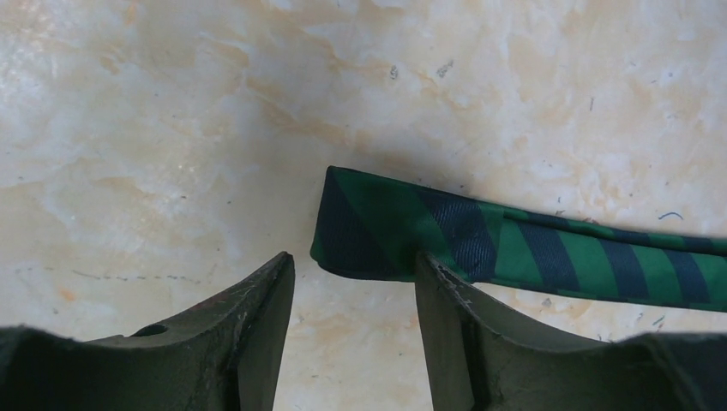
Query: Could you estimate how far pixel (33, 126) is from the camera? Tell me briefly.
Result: The depth is 14 centimetres.
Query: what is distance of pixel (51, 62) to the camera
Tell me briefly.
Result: About 13 centimetres from the camera.
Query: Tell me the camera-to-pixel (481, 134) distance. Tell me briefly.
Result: That's 19 centimetres.
